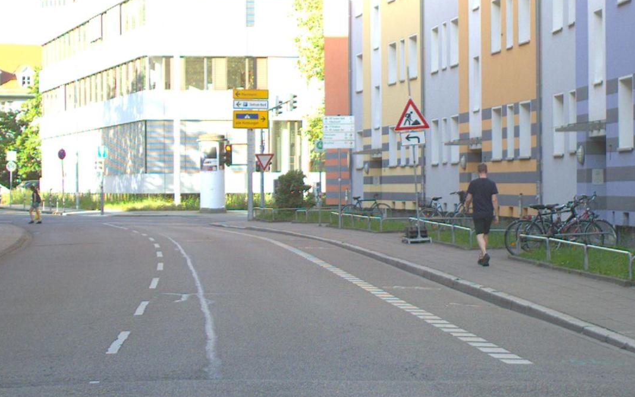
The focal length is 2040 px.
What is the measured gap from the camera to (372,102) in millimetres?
75312

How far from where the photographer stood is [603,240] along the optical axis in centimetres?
3770

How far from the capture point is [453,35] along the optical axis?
2457 inches

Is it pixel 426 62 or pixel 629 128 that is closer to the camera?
pixel 629 128

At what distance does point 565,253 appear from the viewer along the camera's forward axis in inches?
1346

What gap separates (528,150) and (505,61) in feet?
11.5

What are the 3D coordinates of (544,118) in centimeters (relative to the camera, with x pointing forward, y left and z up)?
(4976, -554, 194)

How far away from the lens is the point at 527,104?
5117cm

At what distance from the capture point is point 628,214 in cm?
3958

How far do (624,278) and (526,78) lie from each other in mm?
22177

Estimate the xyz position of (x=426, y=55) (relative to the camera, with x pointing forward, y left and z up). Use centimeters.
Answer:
(6589, -353, 460)

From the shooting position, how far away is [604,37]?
4197 cm

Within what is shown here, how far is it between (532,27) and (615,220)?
44.4ft

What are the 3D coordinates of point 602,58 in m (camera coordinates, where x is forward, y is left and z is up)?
(42.20, -5.87, 2.89)

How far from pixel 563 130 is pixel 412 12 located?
72.5 feet

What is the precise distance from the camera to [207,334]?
20.2 meters

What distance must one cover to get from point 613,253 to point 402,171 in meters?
35.8

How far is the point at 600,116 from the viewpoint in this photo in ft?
140

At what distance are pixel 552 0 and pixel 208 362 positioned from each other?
3257cm
